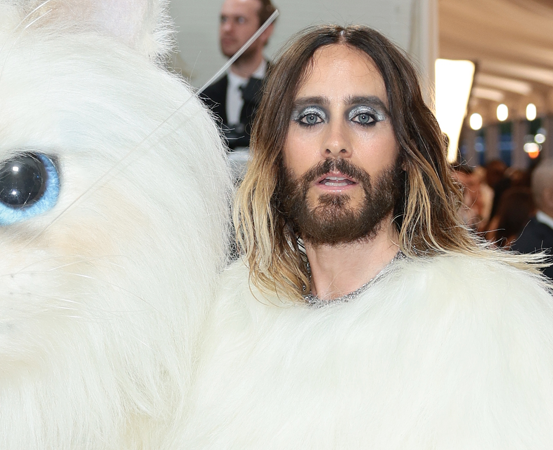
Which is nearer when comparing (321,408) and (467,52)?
(321,408)

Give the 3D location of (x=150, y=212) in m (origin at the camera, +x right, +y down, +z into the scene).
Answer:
(-0.14, -0.01, 1.32)

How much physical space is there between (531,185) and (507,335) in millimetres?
4256

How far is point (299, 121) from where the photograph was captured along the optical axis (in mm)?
1432

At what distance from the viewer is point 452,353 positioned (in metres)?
1.27

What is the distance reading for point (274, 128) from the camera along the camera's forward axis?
1.46m

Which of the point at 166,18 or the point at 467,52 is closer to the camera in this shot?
the point at 166,18

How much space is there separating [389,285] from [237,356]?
189 mm

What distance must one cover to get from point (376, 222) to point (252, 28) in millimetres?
1846

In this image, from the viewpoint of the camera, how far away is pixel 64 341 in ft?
4.16

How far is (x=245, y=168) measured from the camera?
167 cm

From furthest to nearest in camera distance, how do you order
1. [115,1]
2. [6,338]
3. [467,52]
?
[467,52] → [115,1] → [6,338]

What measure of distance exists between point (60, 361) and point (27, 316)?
0.20 ft

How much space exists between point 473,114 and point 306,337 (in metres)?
19.8

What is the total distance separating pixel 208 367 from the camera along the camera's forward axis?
4.44 feet

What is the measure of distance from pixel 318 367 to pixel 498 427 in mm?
206

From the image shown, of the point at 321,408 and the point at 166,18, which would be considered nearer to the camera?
the point at 321,408

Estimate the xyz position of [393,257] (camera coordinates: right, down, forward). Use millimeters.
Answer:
(138, 39, 1426)

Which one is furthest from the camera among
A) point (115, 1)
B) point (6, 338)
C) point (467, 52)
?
point (467, 52)

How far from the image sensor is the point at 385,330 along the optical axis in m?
1.31

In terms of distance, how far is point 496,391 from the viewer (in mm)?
1241

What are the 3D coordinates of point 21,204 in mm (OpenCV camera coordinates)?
(-280, -23, 1293)

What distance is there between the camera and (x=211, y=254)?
141cm
